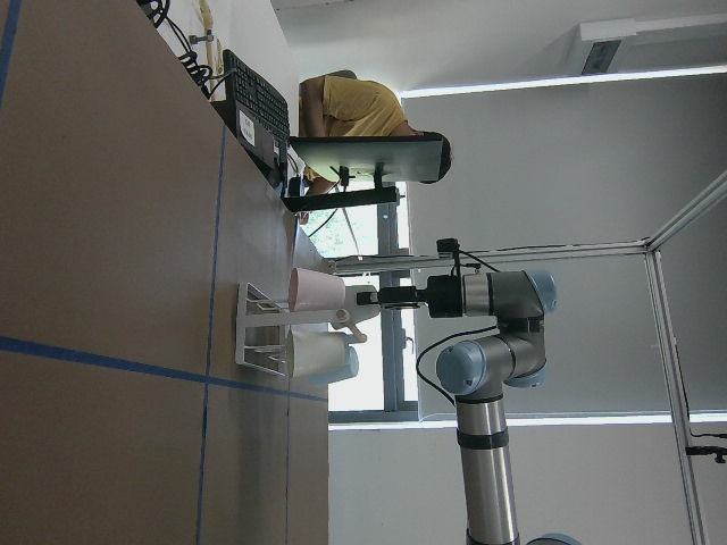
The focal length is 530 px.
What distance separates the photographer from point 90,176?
0.494 m

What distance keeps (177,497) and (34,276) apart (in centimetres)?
33.3

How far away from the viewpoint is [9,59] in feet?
1.320

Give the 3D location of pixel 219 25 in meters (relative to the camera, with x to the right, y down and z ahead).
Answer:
(-0.303, -0.526, 1.109)

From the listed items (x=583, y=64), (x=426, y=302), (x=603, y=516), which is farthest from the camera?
(x=583, y=64)

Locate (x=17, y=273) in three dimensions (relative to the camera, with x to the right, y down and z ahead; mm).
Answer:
(-264, -2, 401)

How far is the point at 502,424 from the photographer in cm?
81.2

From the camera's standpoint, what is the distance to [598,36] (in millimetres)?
2371

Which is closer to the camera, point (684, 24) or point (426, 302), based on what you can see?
point (426, 302)

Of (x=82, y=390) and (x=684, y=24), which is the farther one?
(x=684, y=24)

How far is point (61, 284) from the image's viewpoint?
1.469 feet

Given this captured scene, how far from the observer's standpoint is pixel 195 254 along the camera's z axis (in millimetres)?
707

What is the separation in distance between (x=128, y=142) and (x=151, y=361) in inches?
9.36

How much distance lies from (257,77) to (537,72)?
199.0 cm

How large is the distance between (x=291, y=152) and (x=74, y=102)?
112.1cm

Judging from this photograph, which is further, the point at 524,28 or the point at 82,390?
the point at 524,28

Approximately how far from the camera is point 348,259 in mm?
1565

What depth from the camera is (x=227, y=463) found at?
77.1 cm

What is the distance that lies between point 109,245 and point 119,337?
9.2cm

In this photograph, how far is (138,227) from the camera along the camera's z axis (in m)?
0.570

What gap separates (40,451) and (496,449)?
24.03 inches

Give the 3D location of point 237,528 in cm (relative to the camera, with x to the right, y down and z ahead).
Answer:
(-19.0, 38.2, 79.6)

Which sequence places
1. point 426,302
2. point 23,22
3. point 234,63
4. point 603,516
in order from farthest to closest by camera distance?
1. point 603,516
2. point 234,63
3. point 426,302
4. point 23,22
